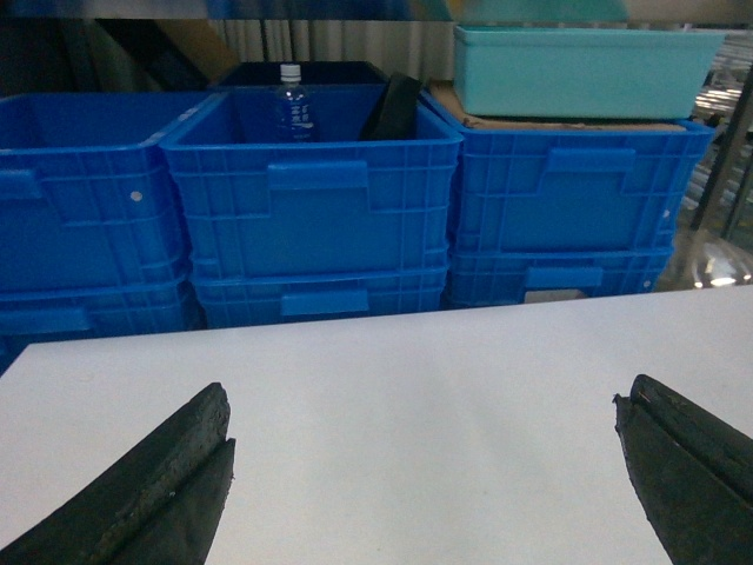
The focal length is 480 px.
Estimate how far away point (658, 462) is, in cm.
9.1
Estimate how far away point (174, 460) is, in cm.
7.7
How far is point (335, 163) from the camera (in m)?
0.490
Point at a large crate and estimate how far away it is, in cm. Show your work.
Pixel: (335, 205)
Edges: (180, 188), (453, 171)
Size in pixels = sqrt((453 - 180)**2 + (188 - 171)**2) = 274 px
True size ~ 29.1 cm
Distance = focal length * true size / size in pixels = 480 * 29.1 / 274 = 51.0 cm
